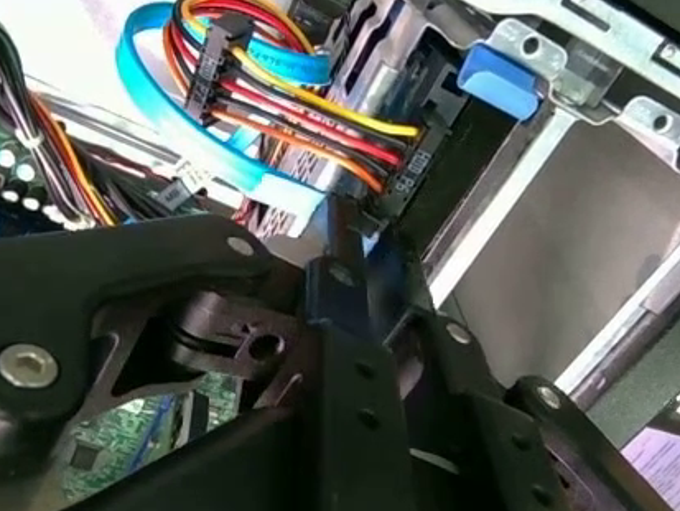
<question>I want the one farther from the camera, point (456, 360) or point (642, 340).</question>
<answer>Point (642, 340)</answer>
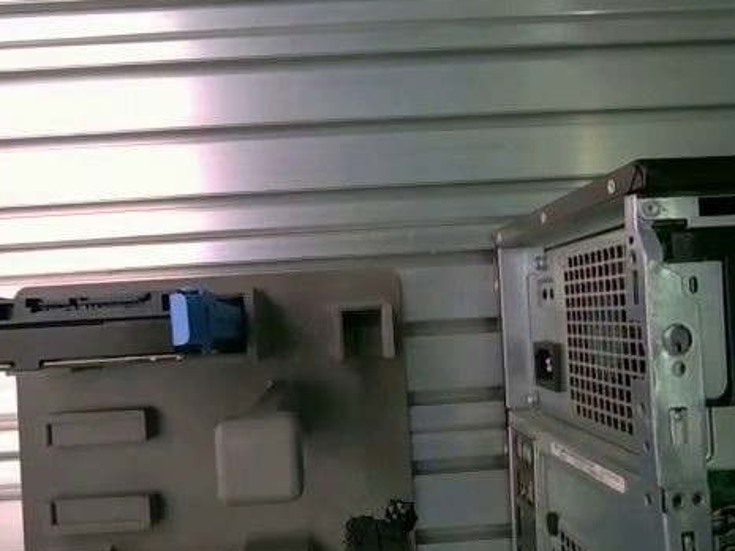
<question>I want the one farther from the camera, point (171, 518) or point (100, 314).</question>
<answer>Point (171, 518)</answer>
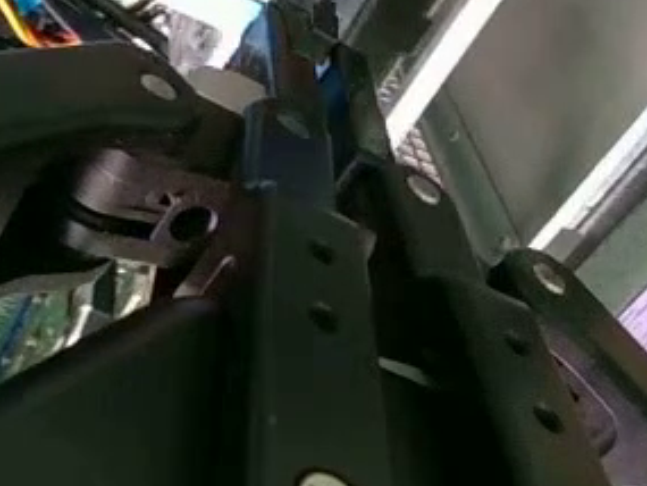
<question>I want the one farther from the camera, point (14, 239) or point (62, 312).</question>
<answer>Point (62, 312)</answer>
